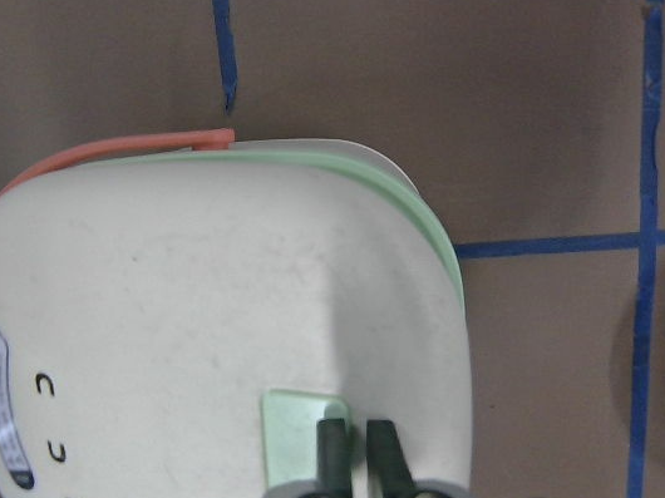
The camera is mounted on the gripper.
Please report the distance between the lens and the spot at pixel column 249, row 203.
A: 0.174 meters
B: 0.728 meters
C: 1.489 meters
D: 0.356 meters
A: 0.174 meters
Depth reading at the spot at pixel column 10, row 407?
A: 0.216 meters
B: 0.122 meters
A: 0.216 meters
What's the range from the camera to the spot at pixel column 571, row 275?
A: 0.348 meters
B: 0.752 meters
A: 0.348 meters
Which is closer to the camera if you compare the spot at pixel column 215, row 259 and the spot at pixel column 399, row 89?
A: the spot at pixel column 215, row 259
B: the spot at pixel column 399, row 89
A: the spot at pixel column 215, row 259
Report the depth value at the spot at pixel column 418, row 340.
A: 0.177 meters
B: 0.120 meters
A: 0.177 meters
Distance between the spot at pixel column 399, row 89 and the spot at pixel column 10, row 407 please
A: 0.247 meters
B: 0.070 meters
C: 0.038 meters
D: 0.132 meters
A: 0.247 meters
